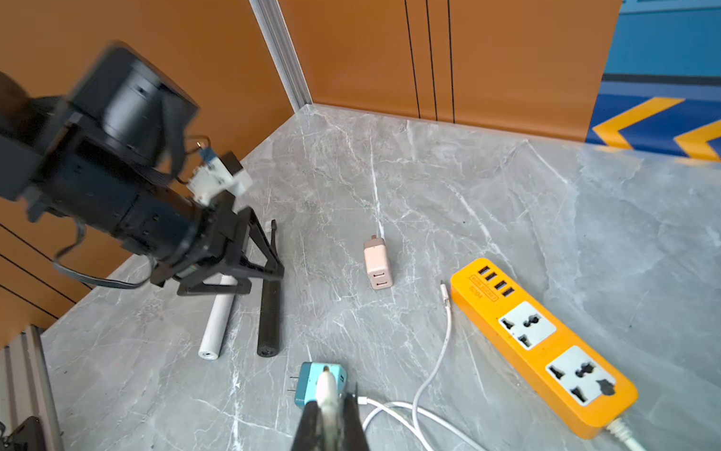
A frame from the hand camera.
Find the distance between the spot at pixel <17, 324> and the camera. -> 514 mm
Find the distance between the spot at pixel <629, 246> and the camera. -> 366 mm
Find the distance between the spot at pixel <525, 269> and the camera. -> 375 mm
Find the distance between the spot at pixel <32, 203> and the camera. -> 201 mm
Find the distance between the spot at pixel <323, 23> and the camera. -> 650 mm
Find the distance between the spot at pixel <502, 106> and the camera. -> 549 mm
